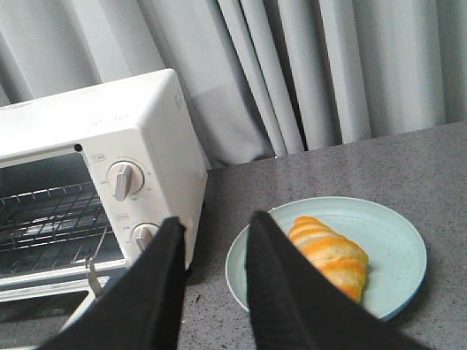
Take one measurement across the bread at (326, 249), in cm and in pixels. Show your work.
True size ≈ 10.1 cm
Edges: (294, 222), (366, 282)
Apparent size = √((366 − 294)² + (282 − 222)²) = 94 px
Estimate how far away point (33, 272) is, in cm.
51.2
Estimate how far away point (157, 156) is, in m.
0.45
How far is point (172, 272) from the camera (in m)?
0.09
